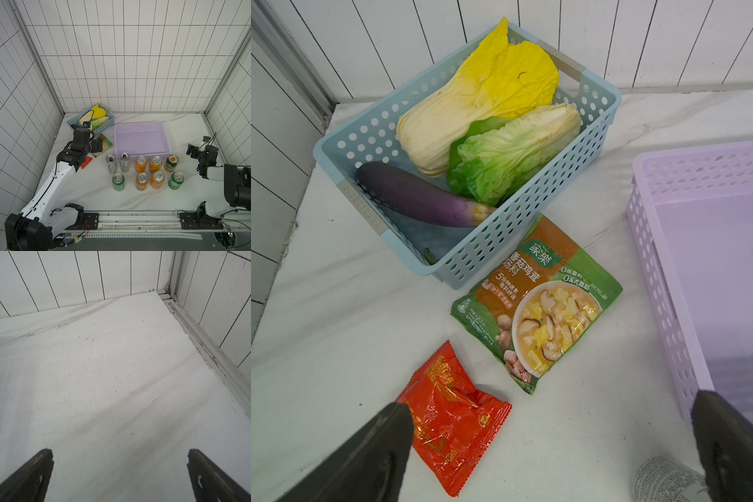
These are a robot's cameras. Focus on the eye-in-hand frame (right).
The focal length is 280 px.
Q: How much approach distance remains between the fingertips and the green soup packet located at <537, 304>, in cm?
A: 18.7
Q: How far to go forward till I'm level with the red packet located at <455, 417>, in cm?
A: 10.6
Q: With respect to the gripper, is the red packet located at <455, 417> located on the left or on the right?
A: left
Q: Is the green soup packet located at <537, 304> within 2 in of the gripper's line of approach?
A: no
